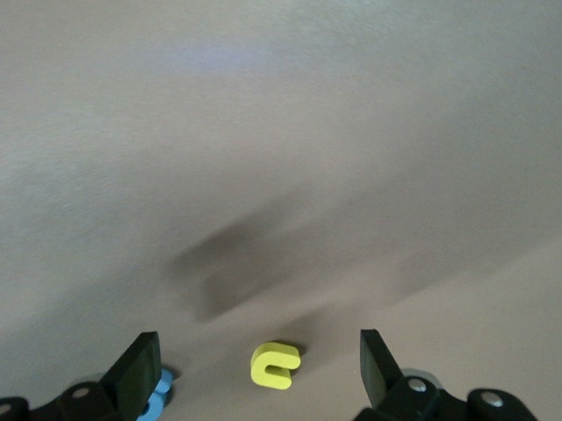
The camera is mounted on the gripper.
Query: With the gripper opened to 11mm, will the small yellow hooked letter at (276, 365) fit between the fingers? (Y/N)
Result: N.
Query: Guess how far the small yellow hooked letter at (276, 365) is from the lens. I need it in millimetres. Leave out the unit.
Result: 180
